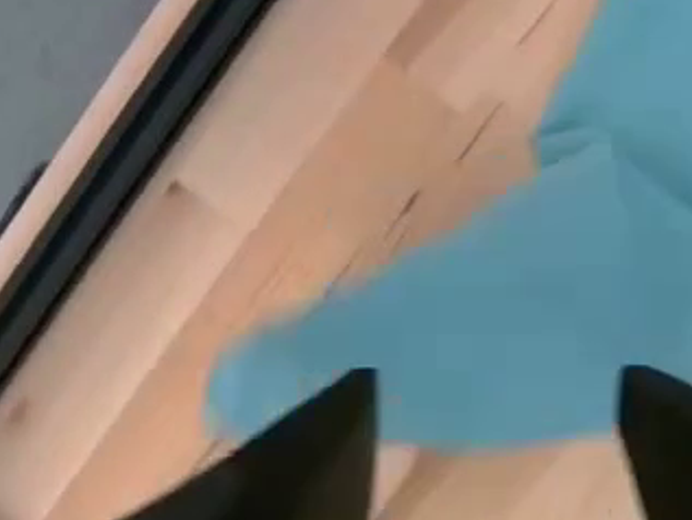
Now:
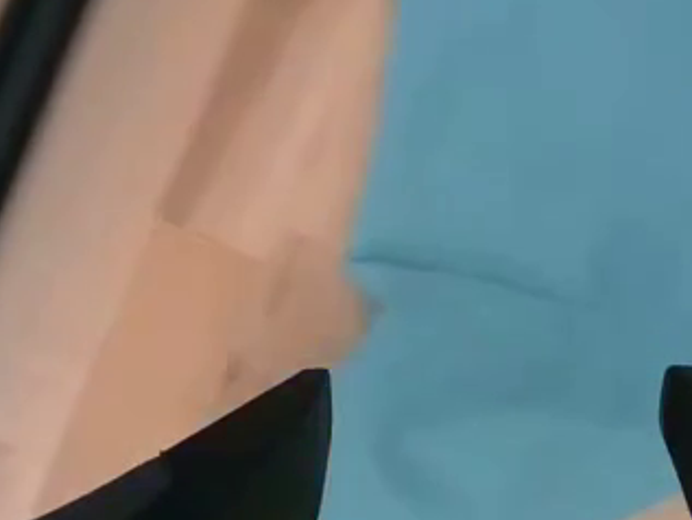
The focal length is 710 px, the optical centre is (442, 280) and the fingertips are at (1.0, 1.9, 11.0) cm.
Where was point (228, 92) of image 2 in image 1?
out of view
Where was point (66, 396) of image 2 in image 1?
[272, 187]
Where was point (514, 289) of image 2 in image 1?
[669, 191]
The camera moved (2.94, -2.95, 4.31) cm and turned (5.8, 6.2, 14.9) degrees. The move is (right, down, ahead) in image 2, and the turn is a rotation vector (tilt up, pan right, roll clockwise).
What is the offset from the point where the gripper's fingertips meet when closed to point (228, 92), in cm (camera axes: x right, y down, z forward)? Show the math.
In image 1: out of view, so can't triangulate
Depth ≈ 26.9 cm
Right of the camera = (x − centre x) × depth ÷ focal length = (228 − 442) × 26.9 ÷ 710 = -8.1 cm
Down from the camera = (y − centre y) × depth ÷ focal length = (92 − 280) × 26.9 ÷ 710 = -7.1 cm
Offset = (right, down, depth) − fingertips = (-8.1, -7.1, 26.9) − (1.0, 1.9, 11.0) = (-9.1, -9.0, 15.9) cm
Between the fingers? no
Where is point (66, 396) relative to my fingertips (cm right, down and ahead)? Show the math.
In image 1: (272, 187)
Lens distortion: small
Without the rotation = (272, 187) rotated by (-5.8, -6.2, -14.9) degrees = (181, 315)
Shift in x = 181 − 66 = 115 px
Pixels from centre = 181 − 442 = -261 px
Depth = (focal length × move right − pixels from centre × move ahead) ÷ shift = (710 × 2.94 − (-261) × 4.31) ÷ 115 = (2087.4 − (-1124.91)) ÷ 115 = 3212.31 ÷ 115 = 27.9 cm
Right of the camera = (x − centre x) × depth ÷ focal length = (66 − 442) × 27.9 ÷ 710 = -14.8 cm
Down from the camera = (y − centre y) × depth ÷ focal length = (396 − 280) × 27.9 ÷ 710 = 4.6 cm
Offset = (right, down, depth) − fingertips = (-14.8, 4.6, 27.9) − (1.0, 1.9, 11.0) = (-15.8, 2.7, 16.9) cm
Between the fingers? no
